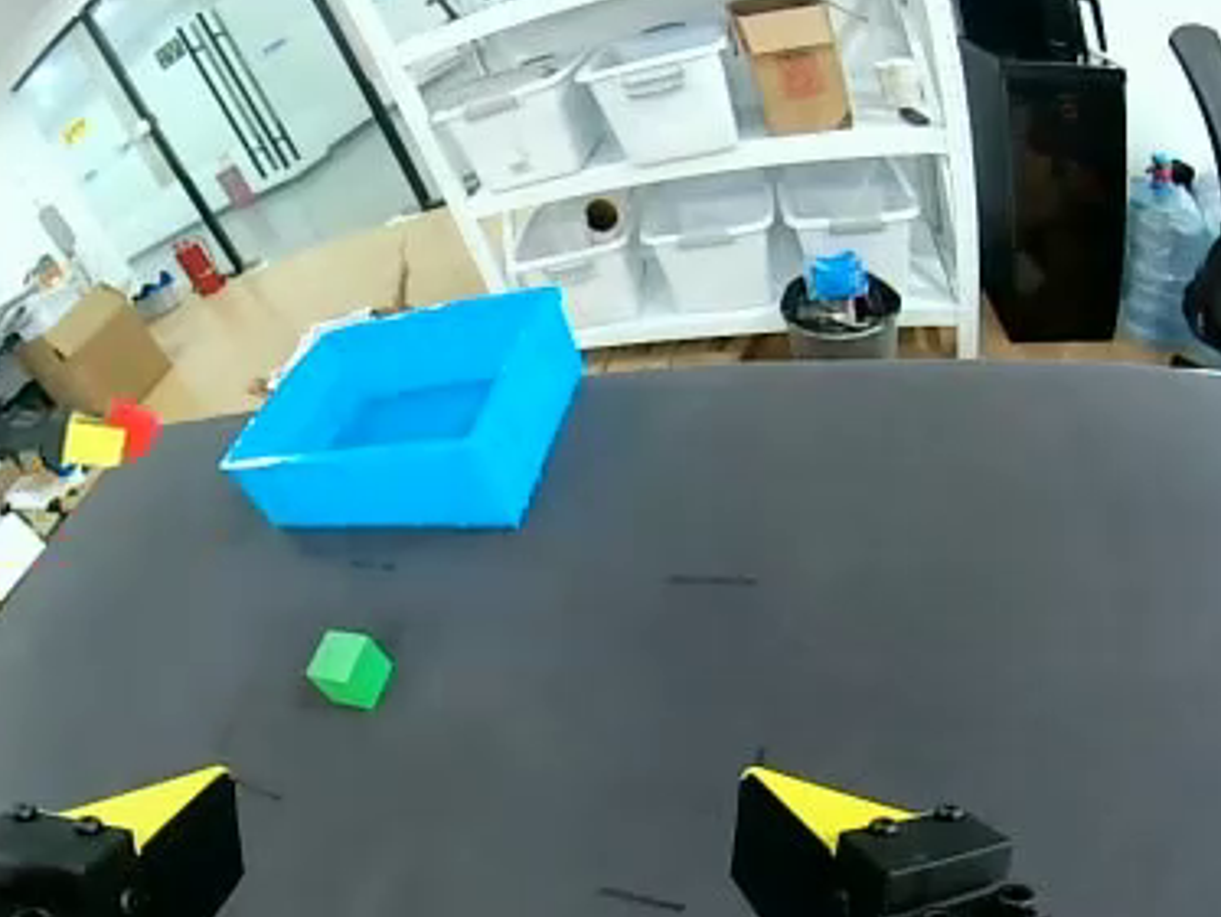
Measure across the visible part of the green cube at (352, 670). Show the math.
Real span ~ 4.6 cm
Edge pixels: (310, 656), (391, 683)
Apparent span = sqrt((391 - 310)**2 + (683 - 656)**2) = 85 px
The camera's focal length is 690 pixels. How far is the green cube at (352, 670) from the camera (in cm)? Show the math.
Distance = focal length * real span / apparent span = 690 * 4.6 / 85 = 37.3 cm
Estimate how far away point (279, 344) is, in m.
2.853
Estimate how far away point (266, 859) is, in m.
0.319
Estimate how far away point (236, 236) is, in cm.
398.0
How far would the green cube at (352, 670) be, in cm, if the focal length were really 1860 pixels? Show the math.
Distance = focal length * real span / apparent span = 1860 * 4.6 / 85 = 100.7 cm
